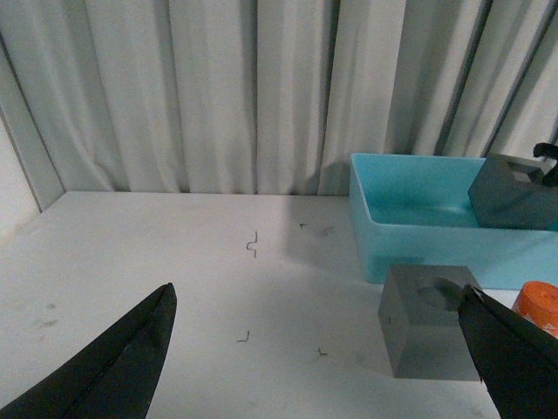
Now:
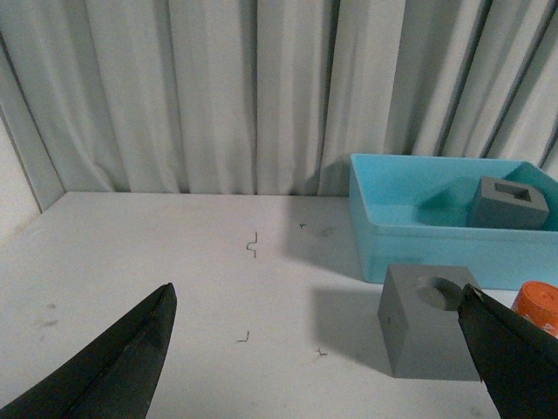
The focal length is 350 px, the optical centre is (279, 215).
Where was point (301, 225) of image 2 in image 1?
[301, 225]
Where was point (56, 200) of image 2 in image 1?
[55, 199]
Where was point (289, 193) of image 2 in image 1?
[289, 192]
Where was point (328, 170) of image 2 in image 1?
[328, 170]
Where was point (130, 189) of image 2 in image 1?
[130, 189]
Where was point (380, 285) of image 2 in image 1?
[381, 285]
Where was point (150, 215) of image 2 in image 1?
[150, 214]
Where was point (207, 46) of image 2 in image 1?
[207, 46]
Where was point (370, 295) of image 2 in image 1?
[371, 295]
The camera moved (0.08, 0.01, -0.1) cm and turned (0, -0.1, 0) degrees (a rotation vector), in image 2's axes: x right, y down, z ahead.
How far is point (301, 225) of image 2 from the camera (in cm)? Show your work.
Match in image 1: (301, 225)
Lens distortion: small
With the camera's turn undone = (301, 225) rotated by (0, 0.1, 0) degrees = (302, 225)
Parallax in x = 302 - 301 = 1 px, too small to triangulate
Depth ≈ 60.5 cm
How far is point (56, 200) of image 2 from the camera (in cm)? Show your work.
Match in image 1: (55, 199)
Lens distortion: small
With the camera's turn undone = (55, 199) rotated by (0, 0.1, 0) degrees = (56, 199)
Parallax in y = 199 - 200 = -1 px, too small to triangulate
Depth ≈ 67.3 cm
